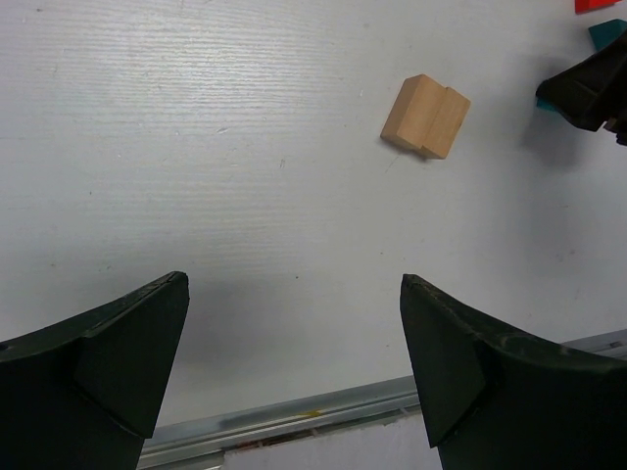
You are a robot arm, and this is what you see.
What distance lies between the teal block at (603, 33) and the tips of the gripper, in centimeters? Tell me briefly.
The gap from the gripper tips to the teal block at (603, 33) is around 40 cm.
